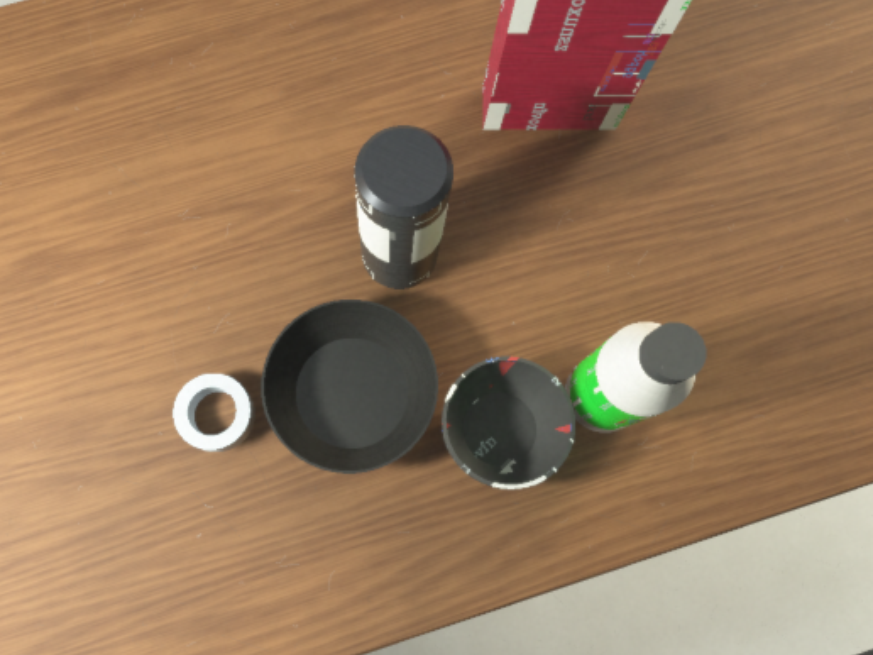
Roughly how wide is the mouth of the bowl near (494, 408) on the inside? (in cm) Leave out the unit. 7.7
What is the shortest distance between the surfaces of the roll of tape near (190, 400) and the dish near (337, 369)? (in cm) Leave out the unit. 1.4
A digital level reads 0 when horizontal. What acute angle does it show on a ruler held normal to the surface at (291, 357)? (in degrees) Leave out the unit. 33
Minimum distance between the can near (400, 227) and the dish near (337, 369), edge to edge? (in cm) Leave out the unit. 2.1
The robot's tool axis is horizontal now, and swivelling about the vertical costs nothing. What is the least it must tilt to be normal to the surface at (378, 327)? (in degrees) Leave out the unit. 32
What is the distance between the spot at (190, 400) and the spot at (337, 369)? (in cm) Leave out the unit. 9.8
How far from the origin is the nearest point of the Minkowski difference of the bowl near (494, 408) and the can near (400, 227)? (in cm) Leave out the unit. 7.2
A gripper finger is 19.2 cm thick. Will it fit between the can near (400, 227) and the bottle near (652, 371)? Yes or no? no
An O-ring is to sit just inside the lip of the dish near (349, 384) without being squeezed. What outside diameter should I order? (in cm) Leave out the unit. 10.9
